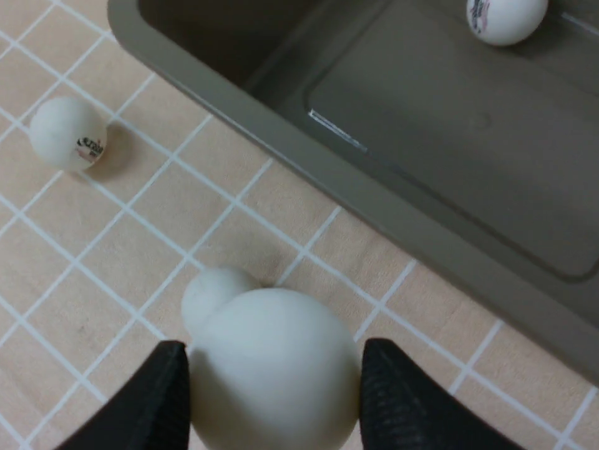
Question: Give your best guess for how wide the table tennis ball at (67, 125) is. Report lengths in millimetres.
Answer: 40 millimetres

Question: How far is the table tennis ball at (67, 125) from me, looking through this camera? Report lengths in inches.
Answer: 11.8 inches

